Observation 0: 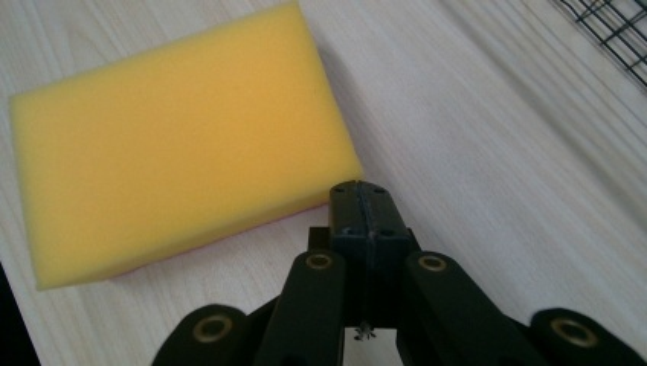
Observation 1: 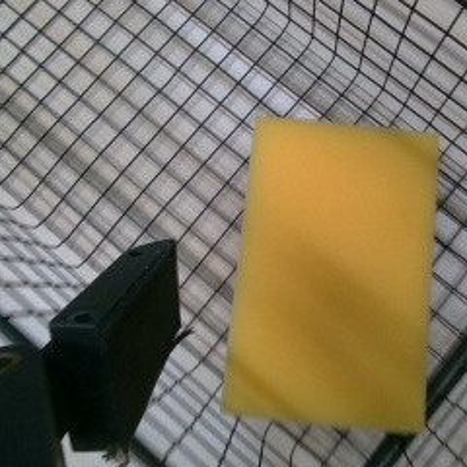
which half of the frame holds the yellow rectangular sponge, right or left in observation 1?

Right

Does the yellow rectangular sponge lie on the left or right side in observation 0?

Left

